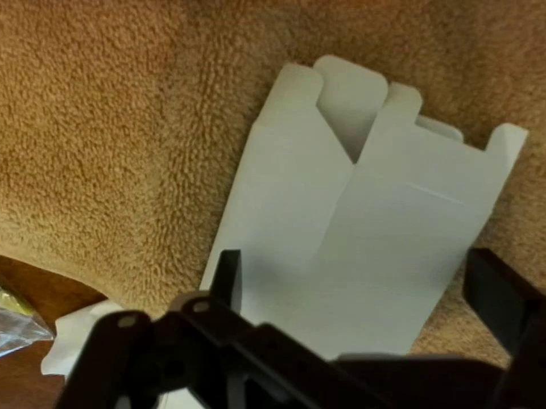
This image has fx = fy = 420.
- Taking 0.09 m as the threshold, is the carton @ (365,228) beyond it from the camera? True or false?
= true
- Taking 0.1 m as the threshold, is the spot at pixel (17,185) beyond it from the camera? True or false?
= true
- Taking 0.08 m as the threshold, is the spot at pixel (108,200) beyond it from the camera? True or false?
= true
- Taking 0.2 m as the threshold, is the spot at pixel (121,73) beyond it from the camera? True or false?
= false
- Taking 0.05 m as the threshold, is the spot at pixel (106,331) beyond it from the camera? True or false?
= true
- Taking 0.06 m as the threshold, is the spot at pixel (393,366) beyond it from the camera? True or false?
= true
